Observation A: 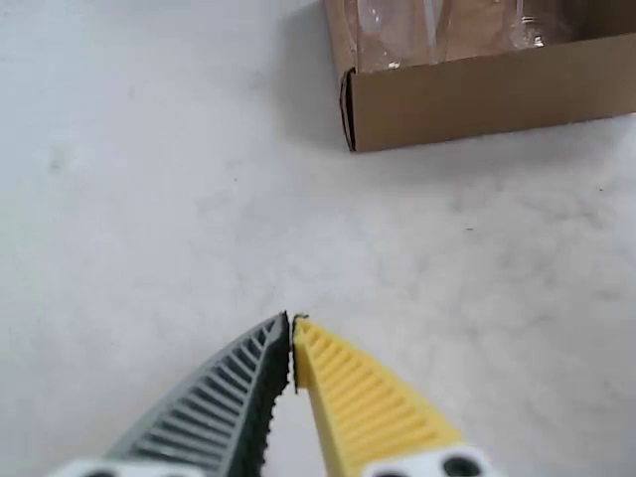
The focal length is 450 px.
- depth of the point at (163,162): 10.3 inches
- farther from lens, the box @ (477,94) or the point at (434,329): the box @ (477,94)
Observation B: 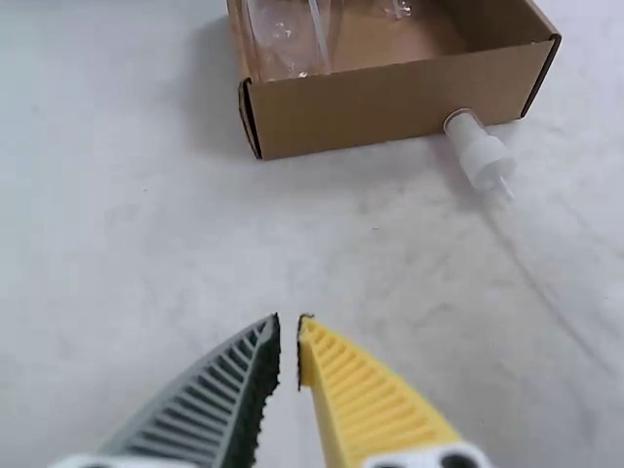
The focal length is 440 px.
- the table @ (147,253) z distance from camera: 8.6 inches
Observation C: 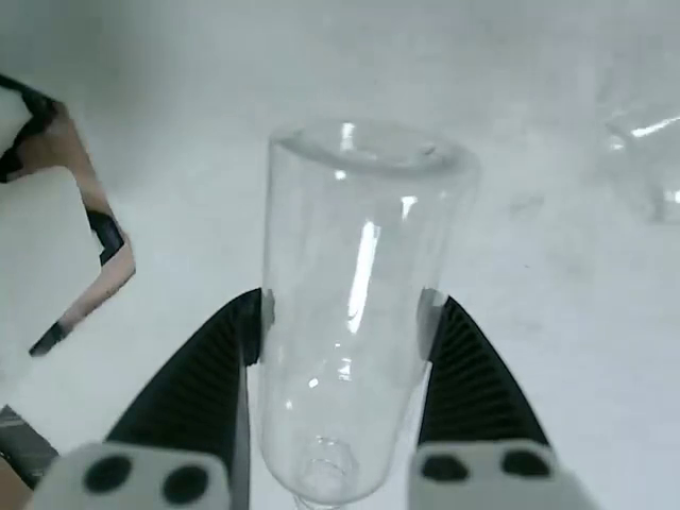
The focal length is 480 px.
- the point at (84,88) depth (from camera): 6.9 inches
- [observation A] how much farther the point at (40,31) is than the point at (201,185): 4.0 inches
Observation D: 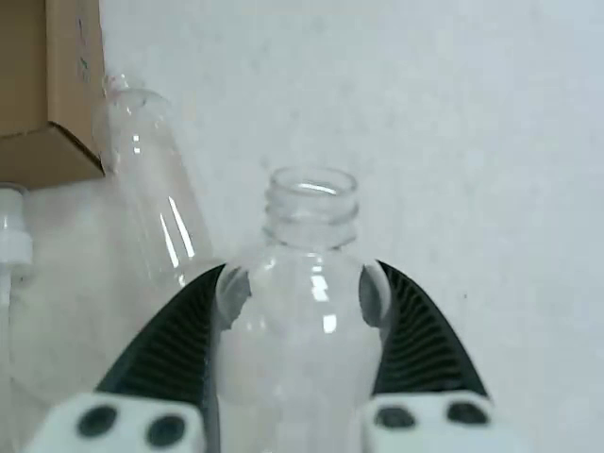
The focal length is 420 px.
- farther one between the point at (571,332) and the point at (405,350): the point at (571,332)
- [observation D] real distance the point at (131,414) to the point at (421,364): 2.3 inches
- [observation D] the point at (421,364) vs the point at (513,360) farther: the point at (513,360)
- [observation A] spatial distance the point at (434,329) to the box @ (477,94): 4.5 inches
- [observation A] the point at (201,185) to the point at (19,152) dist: 4.8 inches
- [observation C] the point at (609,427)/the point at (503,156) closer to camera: the point at (503,156)
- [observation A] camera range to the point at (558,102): 8.9 inches
